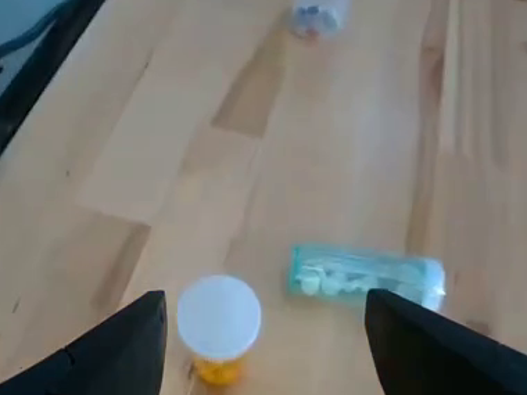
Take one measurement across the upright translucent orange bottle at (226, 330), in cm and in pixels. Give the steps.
True size ~ 2.5 cm
Opposite edges: (178, 330), (260, 330)
Size in the image = 260 - 178 = 82 px
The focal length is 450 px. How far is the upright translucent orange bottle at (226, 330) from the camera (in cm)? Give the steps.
Distance = focal length * true size / size in the image = 450 * 2.5 / 82 = 13.7 cm
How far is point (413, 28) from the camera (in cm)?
29.6
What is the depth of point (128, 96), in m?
0.26
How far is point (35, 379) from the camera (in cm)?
6.4
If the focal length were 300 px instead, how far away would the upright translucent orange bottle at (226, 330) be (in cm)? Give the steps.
Distance = focal length * true size / size in the image = 300 * 2.5 / 82 = 9.1 cm
